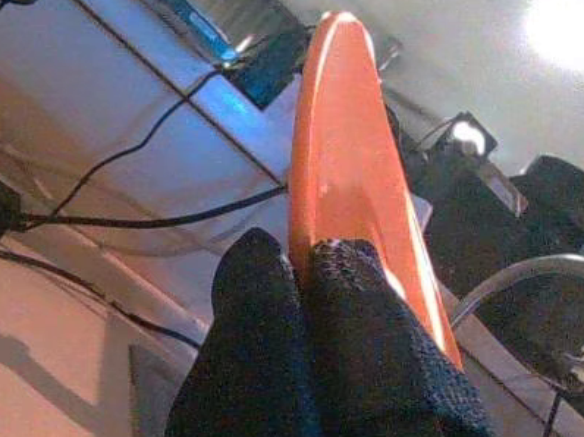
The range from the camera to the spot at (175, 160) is 0.555 m.
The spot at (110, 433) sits 0.374 m from the camera.
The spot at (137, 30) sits 0.505 m from the camera.
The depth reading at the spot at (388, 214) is 0.214 m.
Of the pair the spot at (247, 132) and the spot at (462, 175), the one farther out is the spot at (462, 175).
